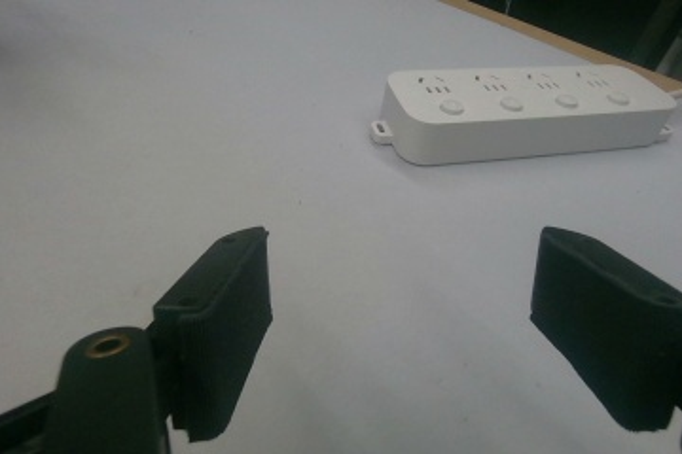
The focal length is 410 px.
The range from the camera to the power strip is 244 millimeters.
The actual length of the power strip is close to 197 millimeters.
